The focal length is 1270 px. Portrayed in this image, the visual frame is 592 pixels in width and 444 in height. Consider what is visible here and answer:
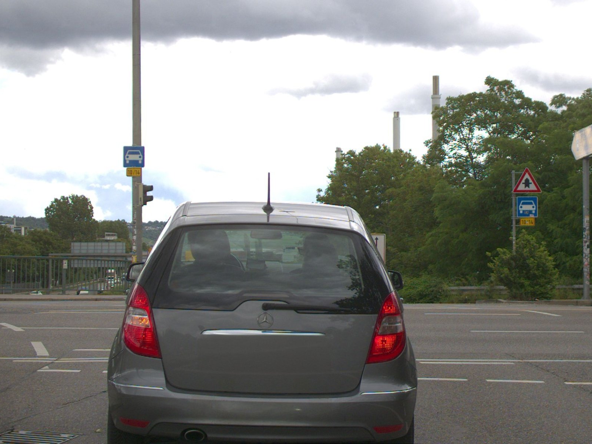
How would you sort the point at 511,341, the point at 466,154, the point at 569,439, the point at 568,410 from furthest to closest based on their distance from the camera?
the point at 466,154 > the point at 511,341 > the point at 568,410 > the point at 569,439

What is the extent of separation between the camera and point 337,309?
264 inches

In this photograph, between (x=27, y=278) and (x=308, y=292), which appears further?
(x=27, y=278)

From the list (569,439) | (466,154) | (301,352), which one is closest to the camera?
(301,352)

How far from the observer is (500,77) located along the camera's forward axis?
67327 mm

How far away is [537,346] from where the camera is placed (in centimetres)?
1491

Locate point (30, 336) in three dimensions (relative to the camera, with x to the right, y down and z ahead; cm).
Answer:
(-316, 135, 1515)

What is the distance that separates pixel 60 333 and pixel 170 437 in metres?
9.46

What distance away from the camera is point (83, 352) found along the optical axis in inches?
530

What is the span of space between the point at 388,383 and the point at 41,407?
3.93 meters

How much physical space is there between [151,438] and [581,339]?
10.5 metres

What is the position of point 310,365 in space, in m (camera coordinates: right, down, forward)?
(0.07, 0.74, 6.57)

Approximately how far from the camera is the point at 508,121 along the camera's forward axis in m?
63.6

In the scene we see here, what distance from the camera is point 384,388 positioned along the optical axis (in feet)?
21.5

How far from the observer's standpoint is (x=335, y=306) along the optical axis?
23.0 feet

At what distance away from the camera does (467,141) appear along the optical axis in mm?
67084

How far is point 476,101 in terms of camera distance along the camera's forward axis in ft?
219

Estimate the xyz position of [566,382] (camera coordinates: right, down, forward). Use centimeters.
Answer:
(252, 149, 1179)

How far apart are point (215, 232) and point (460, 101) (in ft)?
207

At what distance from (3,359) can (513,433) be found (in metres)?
5.72

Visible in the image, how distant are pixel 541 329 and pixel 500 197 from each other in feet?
114

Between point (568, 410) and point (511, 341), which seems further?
point (511, 341)

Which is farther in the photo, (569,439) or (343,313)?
(569,439)
